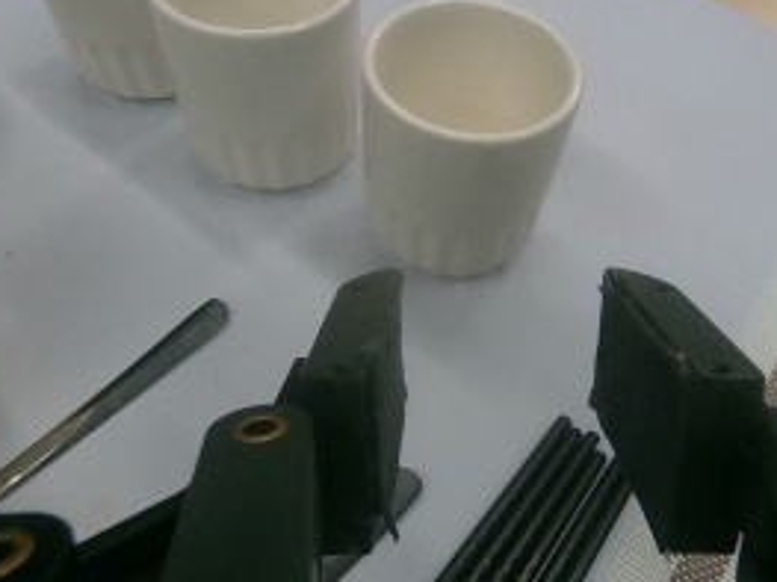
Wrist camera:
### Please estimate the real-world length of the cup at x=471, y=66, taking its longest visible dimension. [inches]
3.3 inches

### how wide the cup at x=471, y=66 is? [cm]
5.6 centimetres

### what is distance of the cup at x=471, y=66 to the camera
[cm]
20.8 centimetres

